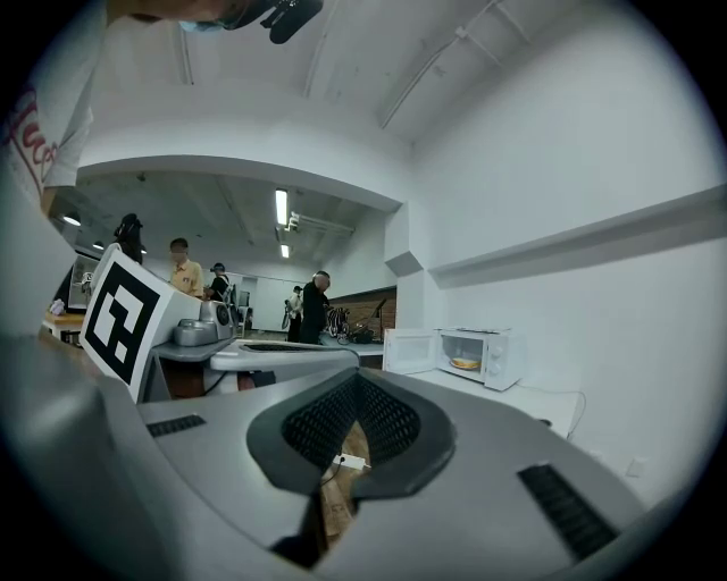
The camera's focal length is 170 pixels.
From the camera, how far is pixel (247, 285) in cm?
=> About 528 cm.
I'm wondering how far pixel (340, 311) is from pixel (439, 347). I need it in cm.
=> About 145 cm.
pixel (439, 347) further from lens than pixel (368, 339)
=> No.
Where along the depth axis is pixel (492, 162), counting from the camera in cm?
=> About 85 cm.
Of pixel (385, 318) and pixel (250, 232), which has the smaller depth?
=> Pixel (385, 318).
